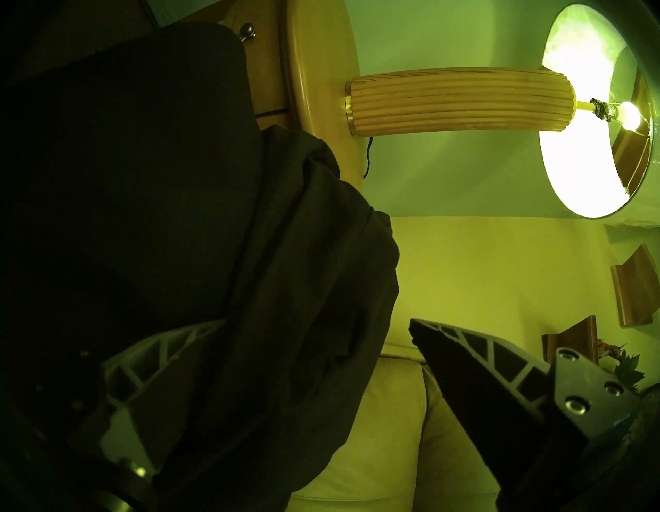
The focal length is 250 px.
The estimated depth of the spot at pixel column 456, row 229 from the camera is one hundred twenty-two centimetres.
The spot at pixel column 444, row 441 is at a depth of forty-two centimetres.
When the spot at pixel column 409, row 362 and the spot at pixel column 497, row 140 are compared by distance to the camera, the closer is the spot at pixel column 409, row 362.
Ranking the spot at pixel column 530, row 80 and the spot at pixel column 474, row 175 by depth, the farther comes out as the spot at pixel column 474, row 175.
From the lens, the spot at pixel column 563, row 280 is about ninety-seven centimetres away.
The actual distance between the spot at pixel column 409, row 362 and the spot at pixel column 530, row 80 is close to fifty-nine centimetres.
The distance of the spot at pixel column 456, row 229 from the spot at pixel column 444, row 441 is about one hundred three centimetres.
